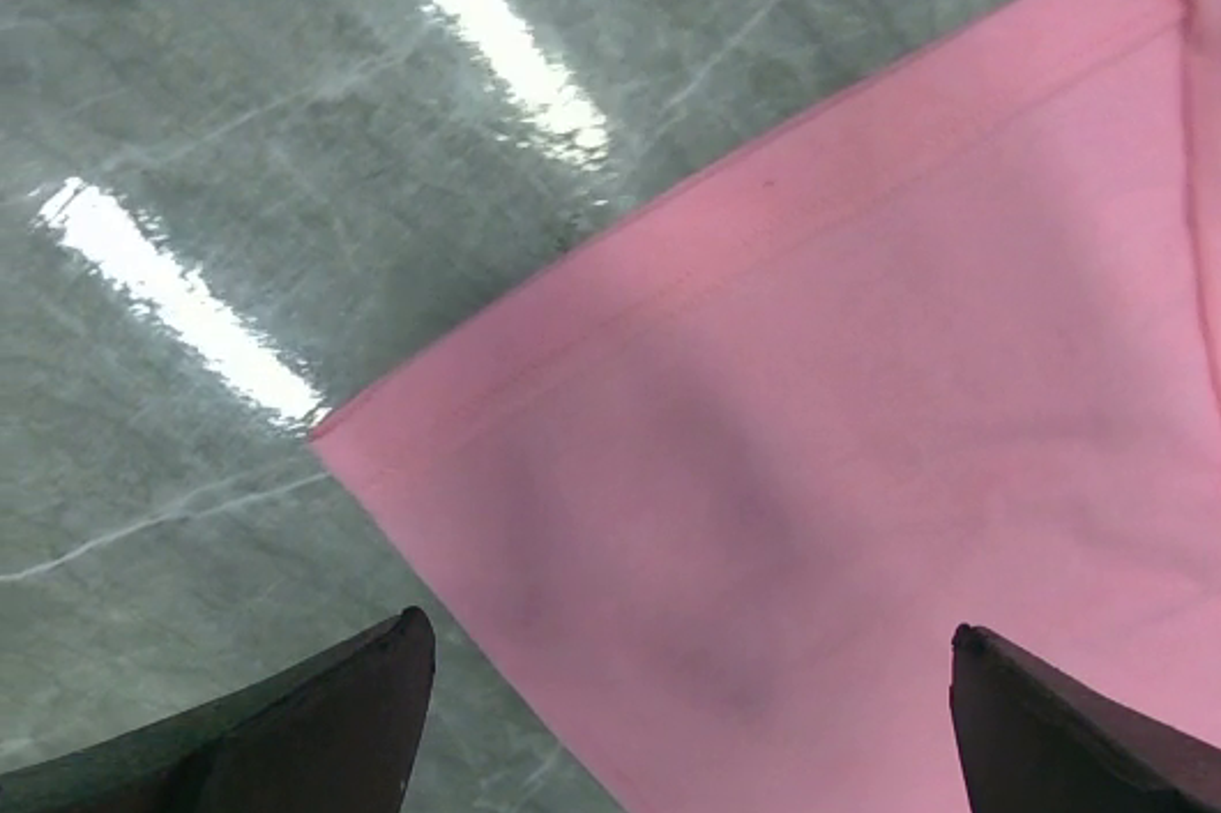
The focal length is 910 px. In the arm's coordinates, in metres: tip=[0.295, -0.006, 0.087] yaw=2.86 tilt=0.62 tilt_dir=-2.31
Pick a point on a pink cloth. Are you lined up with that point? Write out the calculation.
Pink cloth: at (1058, 344)
Where the gripper would land if it went straight down: (608, 506)
Offset right in the image ≈ 0.119 m
Offset up in the image ≈ 0.036 m
Image right, in the arm's axes = (cos(yaw), sin(yaw)) = (cos(2.86), sin(2.86)) = (-0.961, 0.278)
Image up, in the arm's axes = (-sin(yaw), cos(yaw)) = (-0.278, -0.961)
Move = offset right × image right + offset up × image up = 0.119 × (-0.961, 0.278) + 0.036 × (-0.278, -0.961) = (-0.124, -0.002) m
New position = tip + move = (0.295, -0.006) + (-0.124, -0.002) = (0.171, -0.008) m
Length of the move = √((-0.124)² + (-0.002)²) = 0.124 m
Lined up (within 0.02 m)? 0.124 ≥ 0.02, so no
